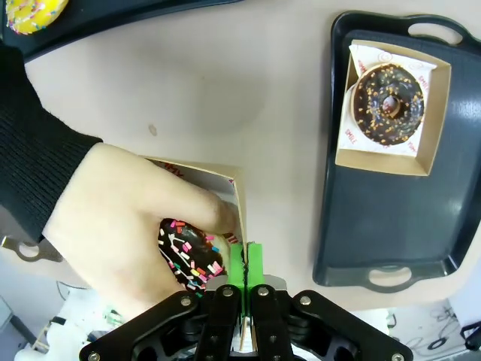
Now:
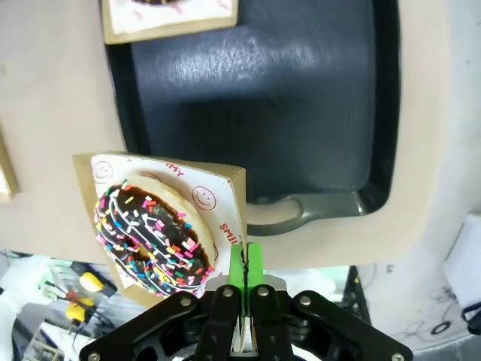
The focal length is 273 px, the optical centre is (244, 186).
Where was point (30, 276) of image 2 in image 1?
[94, 306]
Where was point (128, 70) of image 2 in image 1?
[334, 179]
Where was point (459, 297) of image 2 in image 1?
[459, 317]
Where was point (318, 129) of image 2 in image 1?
[435, 227]
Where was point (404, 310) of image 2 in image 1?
[407, 327]
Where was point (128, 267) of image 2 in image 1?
hidden
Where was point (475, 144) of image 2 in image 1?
out of view
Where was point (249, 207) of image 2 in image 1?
[380, 272]
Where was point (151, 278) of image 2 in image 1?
hidden
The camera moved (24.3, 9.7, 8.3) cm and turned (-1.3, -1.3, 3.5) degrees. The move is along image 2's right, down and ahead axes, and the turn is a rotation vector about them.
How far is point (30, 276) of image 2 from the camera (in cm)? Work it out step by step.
In image 1: (94, 306)
Lens distortion: too large to triangulate
Estimated depth: about 60.7 cm
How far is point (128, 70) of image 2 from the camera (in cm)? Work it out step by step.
In image 1: (334, 179)
Lens distortion: too large to triangulate
Estimated depth: about 25.1 cm
